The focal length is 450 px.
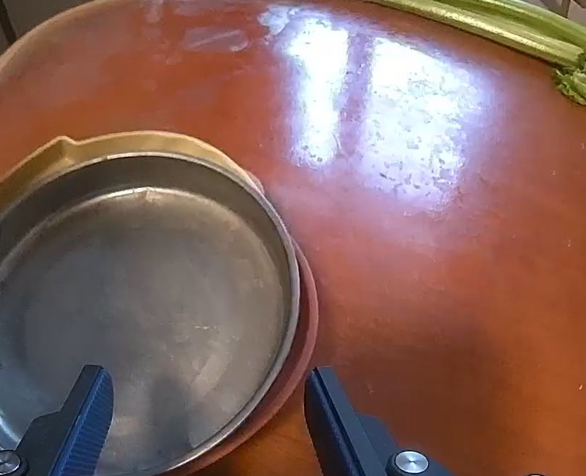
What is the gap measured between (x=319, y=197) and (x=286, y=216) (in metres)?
0.024

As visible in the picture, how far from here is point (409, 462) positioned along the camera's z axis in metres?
0.079

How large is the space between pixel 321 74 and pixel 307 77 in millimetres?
12

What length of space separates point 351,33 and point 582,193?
0.798 ft

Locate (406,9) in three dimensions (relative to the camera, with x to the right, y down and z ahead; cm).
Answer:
(13.0, -24.3, 42.6)

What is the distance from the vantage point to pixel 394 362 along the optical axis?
184 mm

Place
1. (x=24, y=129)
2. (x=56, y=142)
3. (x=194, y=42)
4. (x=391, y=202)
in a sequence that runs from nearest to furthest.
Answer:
(x=56, y=142), (x=391, y=202), (x=24, y=129), (x=194, y=42)

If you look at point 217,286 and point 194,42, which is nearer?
point 217,286

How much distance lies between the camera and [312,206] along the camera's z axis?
0.239 meters

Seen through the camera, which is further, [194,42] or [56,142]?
[194,42]

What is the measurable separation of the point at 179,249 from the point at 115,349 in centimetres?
4.9

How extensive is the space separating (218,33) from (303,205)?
0.228 metres

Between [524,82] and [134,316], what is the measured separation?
0.379 meters

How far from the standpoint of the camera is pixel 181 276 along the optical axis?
0.173 metres

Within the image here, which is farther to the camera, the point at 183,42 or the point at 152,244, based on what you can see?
the point at 183,42

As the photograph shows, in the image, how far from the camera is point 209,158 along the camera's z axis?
197 millimetres

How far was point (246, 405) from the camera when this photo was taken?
5.45 inches

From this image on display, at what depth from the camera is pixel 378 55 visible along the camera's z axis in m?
0.357

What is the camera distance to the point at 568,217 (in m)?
0.248

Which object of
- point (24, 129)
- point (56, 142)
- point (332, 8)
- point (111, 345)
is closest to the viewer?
point (111, 345)

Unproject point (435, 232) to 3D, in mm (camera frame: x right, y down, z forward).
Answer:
(77, -3, 232)

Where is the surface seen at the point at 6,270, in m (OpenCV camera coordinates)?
(-0.123, 0.013, 0.164)

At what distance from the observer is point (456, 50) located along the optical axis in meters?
0.380
